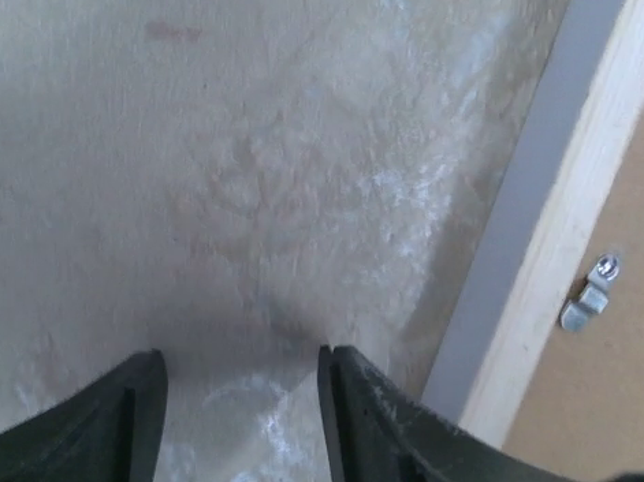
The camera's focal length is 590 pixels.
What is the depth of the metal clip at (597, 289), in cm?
16.3
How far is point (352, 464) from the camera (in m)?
0.112
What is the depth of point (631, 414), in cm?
17.8
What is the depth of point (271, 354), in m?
0.155
